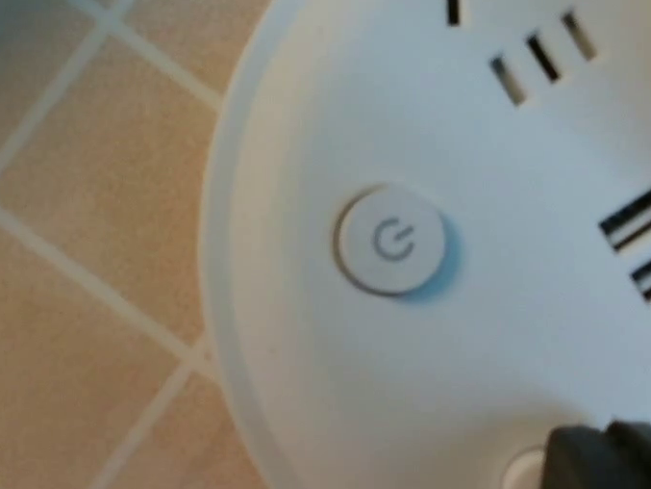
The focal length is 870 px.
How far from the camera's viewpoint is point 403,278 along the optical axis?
12.3 centimetres

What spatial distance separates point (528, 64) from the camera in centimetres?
13.0

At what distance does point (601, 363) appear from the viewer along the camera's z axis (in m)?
0.128

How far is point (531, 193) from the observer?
12.9cm

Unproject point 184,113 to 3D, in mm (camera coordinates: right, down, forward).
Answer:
(-25, -23, 155)

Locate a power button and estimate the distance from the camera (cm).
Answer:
(390,240), 12.4 cm

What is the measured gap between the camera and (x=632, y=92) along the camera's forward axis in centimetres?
13.1

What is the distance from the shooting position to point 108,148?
0.502 feet

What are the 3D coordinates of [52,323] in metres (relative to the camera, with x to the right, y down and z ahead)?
(-0.048, 0.014, 0.150)

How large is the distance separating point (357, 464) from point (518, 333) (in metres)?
0.030

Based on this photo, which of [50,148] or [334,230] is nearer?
[334,230]

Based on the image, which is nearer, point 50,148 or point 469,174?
point 469,174

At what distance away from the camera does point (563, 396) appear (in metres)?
0.127

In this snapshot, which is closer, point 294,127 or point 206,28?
point 294,127

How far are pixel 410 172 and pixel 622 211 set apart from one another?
0.032m

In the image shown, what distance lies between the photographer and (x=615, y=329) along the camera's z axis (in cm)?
12.9

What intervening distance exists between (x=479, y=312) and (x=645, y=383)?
27 mm

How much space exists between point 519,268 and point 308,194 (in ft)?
0.106
